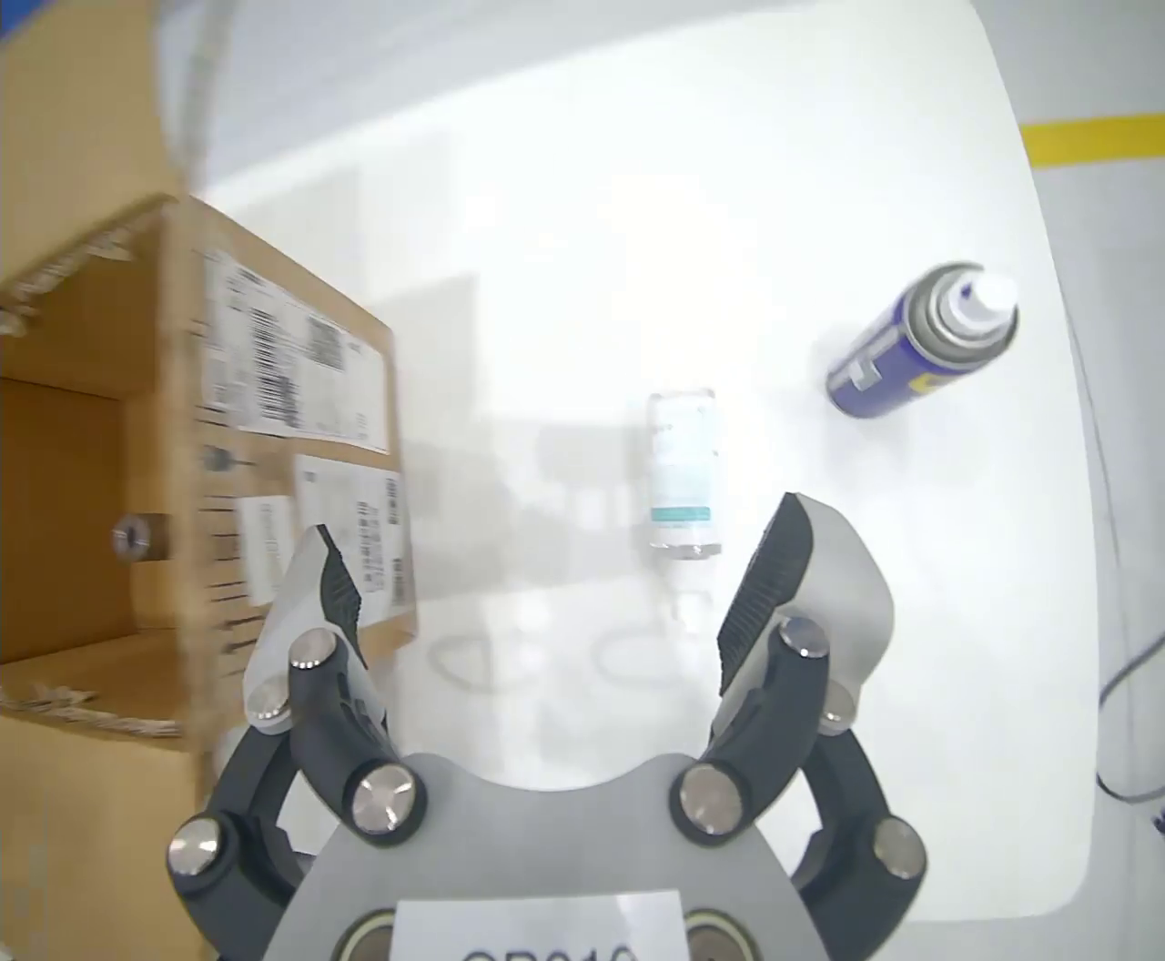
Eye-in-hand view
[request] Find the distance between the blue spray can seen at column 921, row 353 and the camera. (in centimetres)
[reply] 16.9 centimetres
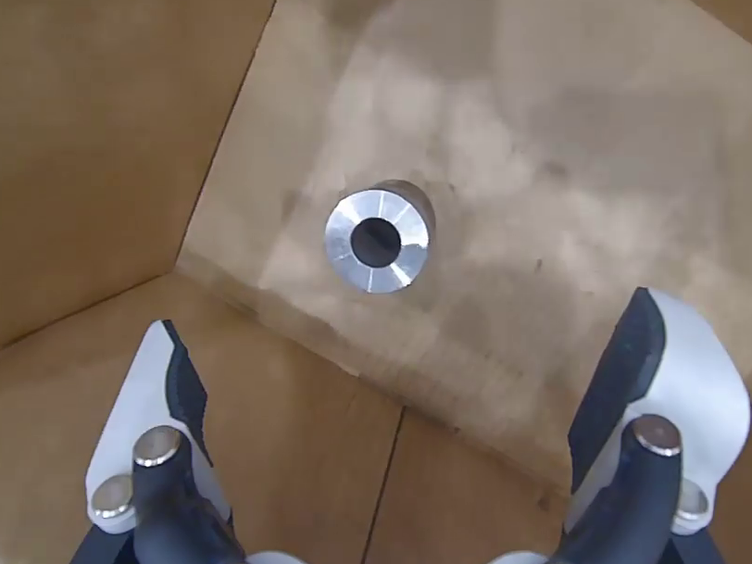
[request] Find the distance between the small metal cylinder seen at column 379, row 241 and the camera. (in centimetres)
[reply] 17.4 centimetres
